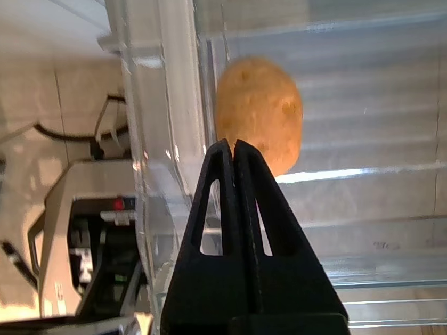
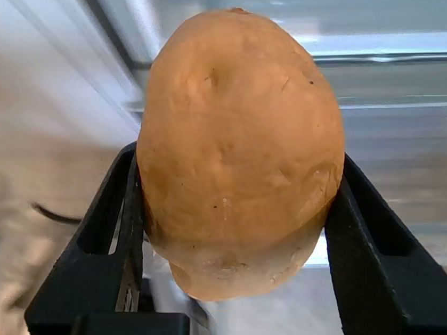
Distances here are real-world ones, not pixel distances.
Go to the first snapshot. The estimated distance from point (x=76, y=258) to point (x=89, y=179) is 253 mm.
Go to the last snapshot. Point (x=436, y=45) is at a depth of 474 mm.
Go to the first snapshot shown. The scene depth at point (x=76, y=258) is 1058 mm.
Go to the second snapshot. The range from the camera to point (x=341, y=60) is 483 mm.
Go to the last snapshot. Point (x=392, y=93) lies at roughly 474 mm from the camera.
